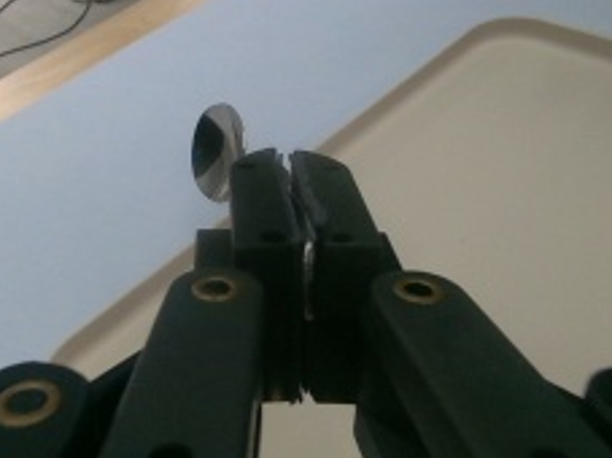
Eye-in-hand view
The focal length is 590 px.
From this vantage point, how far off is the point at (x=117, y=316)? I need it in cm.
27.5 centimeters
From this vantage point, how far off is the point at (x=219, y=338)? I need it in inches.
2.7 inches
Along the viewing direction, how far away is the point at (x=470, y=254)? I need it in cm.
28.7 centimeters
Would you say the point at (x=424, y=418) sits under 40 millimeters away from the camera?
no
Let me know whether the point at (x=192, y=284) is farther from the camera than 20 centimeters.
no
